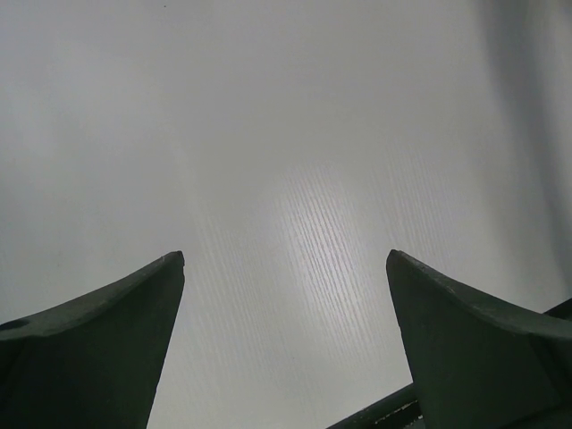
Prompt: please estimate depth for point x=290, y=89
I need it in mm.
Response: 321 millimeters

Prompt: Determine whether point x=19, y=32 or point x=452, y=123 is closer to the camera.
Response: point x=19, y=32

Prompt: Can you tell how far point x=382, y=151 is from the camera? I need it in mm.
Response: 348 millimeters

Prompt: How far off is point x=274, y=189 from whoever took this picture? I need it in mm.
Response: 317 millimeters

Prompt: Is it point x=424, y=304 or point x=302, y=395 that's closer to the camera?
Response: point x=424, y=304

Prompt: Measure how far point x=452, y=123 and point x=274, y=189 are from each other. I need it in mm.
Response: 213 millimeters

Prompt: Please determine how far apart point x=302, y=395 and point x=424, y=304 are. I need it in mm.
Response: 259 millimeters

